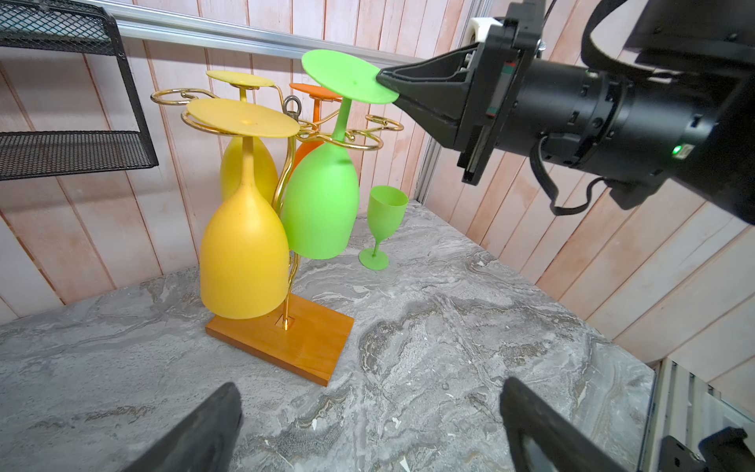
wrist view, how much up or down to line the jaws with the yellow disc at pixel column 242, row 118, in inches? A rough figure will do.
3 inches up

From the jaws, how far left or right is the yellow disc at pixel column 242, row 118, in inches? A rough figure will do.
4 inches to the left

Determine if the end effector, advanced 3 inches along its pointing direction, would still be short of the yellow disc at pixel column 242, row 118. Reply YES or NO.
YES

